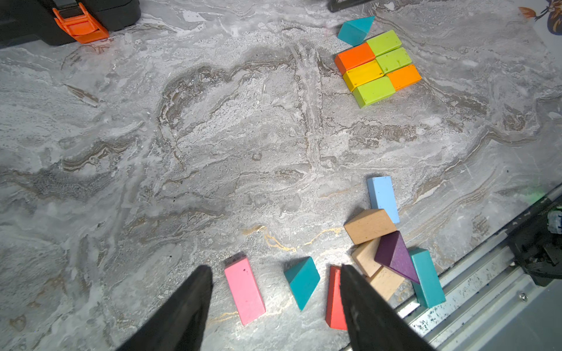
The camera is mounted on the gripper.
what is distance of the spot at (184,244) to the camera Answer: The range from the camera to the spot at (184,244) is 0.241m.
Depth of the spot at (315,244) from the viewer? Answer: From the look of it, the spot at (315,244) is 0.261m from the camera.
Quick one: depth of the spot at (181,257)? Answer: The camera sees the spot at (181,257) at a depth of 0.238m.
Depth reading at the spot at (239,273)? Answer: The z-distance from the camera to the spot at (239,273) is 0.229m.
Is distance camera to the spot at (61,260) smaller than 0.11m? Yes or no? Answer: No
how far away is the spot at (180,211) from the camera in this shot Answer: The spot at (180,211) appears at a camera distance of 0.248m.
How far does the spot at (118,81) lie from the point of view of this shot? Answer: The spot at (118,81) appears at a camera distance of 0.272m.
